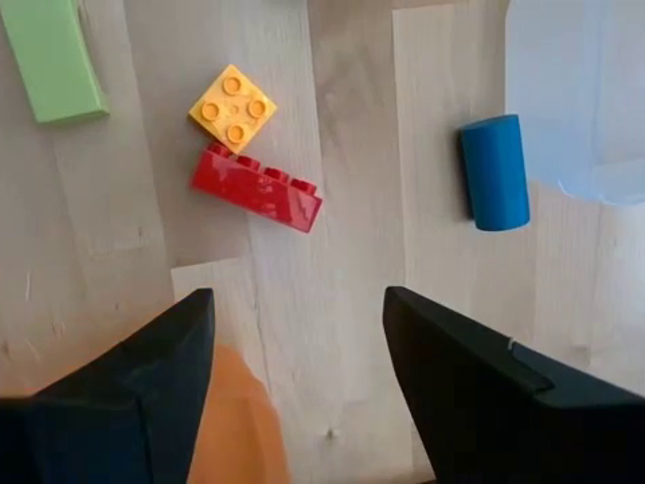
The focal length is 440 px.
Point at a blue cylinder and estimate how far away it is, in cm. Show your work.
Position in the image: (496, 171)
Endpoints: (486, 118), (500, 230)
Size in the image = √((500 − 486)² + (230 − 118)²) = 113 px
Real size ≈ 6.4 cm
Depth = focal length × real size ÷ size in the image = 440 × 6.4 ÷ 113 = 24.9 cm
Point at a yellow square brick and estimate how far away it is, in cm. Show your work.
Position in the image: (235, 105)
Endpoints: (209, 88), (259, 131)
Size in the image = √((259 − 209)² + (131 − 88)²) = 66 px
Real size ≈ 3.2 cm
Depth = focal length × real size ÷ size in the image = 440 × 3.2 ÷ 66 = 21.3 cm
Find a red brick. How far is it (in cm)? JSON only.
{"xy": [258, 190], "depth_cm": 21.5}
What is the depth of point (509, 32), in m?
0.251
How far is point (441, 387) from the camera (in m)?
0.084
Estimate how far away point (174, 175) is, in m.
0.235
